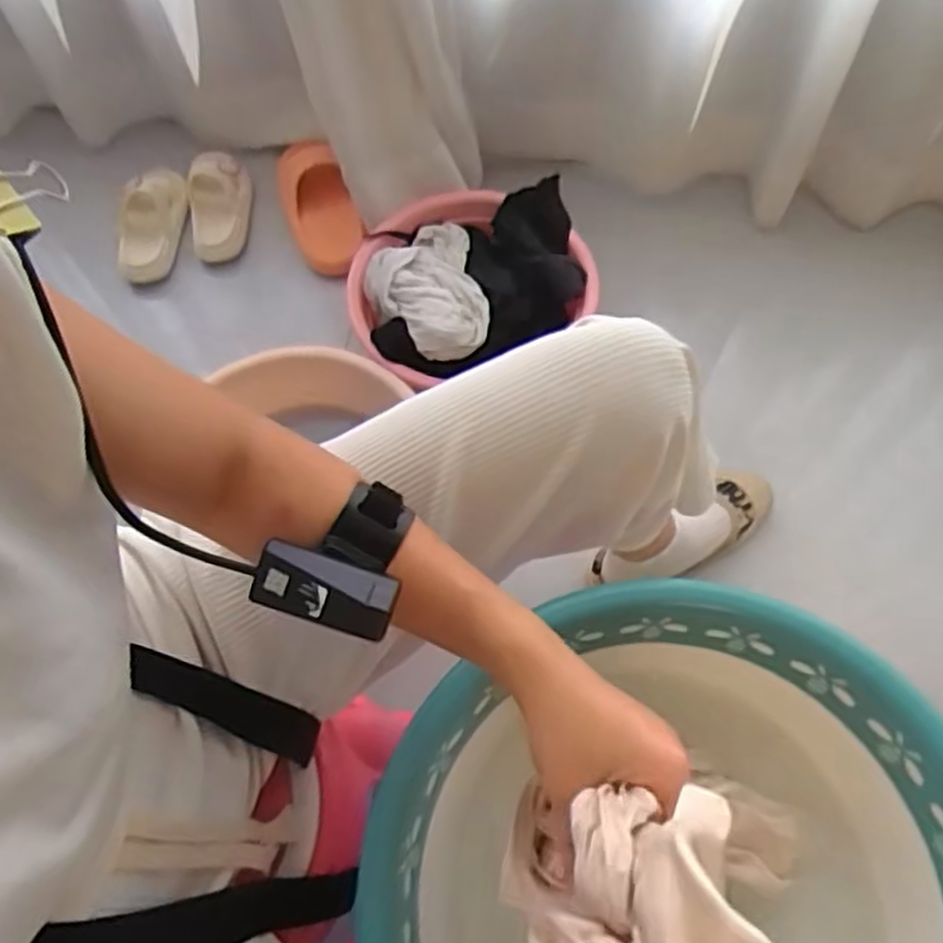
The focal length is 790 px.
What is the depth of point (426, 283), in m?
0.914
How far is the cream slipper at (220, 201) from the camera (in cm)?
114.2
